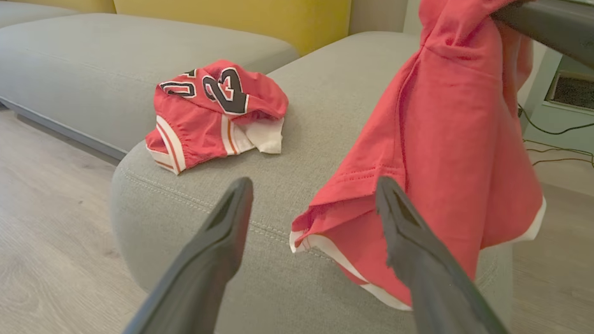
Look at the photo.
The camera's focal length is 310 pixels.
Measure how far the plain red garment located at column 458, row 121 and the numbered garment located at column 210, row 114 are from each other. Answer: Between the plain red garment located at column 458, row 121 and the numbered garment located at column 210, row 114, the distance is 31.6 centimeters.
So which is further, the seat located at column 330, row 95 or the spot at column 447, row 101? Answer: From the camera's viewpoint, the farther of the seat located at column 330, row 95 and the spot at column 447, row 101 is the seat located at column 330, row 95.
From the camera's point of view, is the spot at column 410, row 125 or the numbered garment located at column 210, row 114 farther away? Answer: For the numbered garment located at column 210, row 114 versus the spot at column 410, row 125, the deeper object is the numbered garment located at column 210, row 114.
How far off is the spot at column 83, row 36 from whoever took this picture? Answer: The camera sees the spot at column 83, row 36 at a depth of 100.5 centimeters.
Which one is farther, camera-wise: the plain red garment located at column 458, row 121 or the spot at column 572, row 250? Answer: Between the spot at column 572, row 250 and the plain red garment located at column 458, row 121, the one that lies farther from the camera is the spot at column 572, row 250.
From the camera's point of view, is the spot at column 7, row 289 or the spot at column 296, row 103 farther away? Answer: Depth comparison of the spot at column 296, row 103 and the spot at column 7, row 289: the farther is the spot at column 7, row 289.
